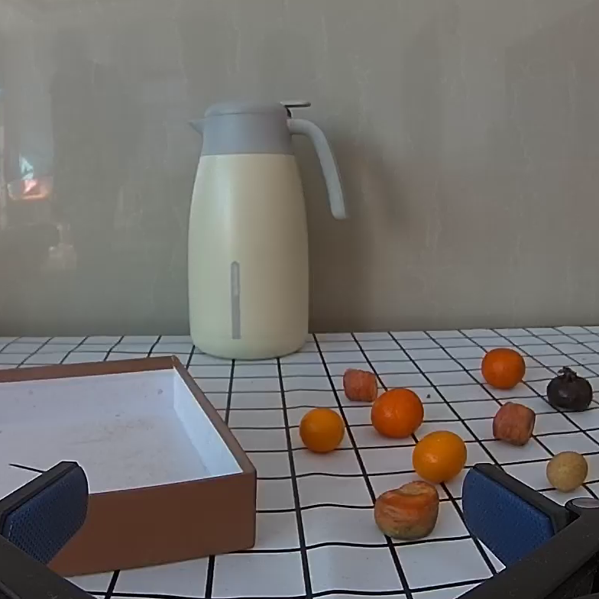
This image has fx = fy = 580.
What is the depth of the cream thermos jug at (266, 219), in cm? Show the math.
Actual span ≈ 27.3 cm
Opposite edges: (264, 356), (269, 103)
Span in the image = √((269 - 264)² + (356 - 103)²) = 253 px
Depth = focal length × actual span / span in the image = 580 × 27.3 / 253 = 62.6 cm
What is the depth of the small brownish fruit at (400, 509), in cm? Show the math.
Actual span ≈ 3.5 cm
Opposite edges: (374, 509), (438, 509)
Span in the image = 438 - 374 = 64 px
Depth = focal length × actual span / span in the image = 580 × 3.5 / 64 = 31.7 cm
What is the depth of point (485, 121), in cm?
70.9
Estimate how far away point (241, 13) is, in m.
0.67
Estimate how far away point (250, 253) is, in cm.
59.3
